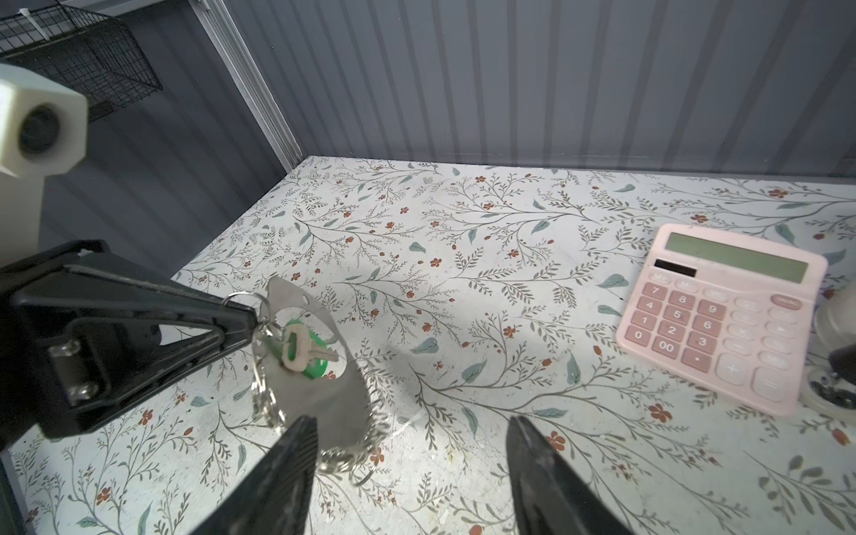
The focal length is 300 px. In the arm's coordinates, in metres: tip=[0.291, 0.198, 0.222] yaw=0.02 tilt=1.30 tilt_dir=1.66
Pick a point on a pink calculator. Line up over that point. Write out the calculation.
Pink calculator: at (720, 305)
Going straight down, the gripper lands at: (474, 533)
Error right in the picture ≈ 0.250 m
Error up in the picture ≈ 0.136 m
Picture right, in the arm's axes = (cos(yaw), sin(yaw)) = (cos(0.02), sin(0.02)) = (1.000, 0.020)
Picture up, in the arm's axes = (-sin(yaw), cos(yaw)) = (-0.020, 1.000)
Move = error right × picture right + error up × picture up = 0.250 × (1.000, 0.020) + 0.136 × (-0.020, 1.000) = (0.247, 0.141) m
New position = tip + move = (0.291, 0.198) + (0.247, 0.141) = (0.538, 0.339) m
Length of the move = √(0.247² + 0.141²) = 0.284 m
Lined up before the move (within 0.02 m)? 0.284 ≥ 0.02, so no
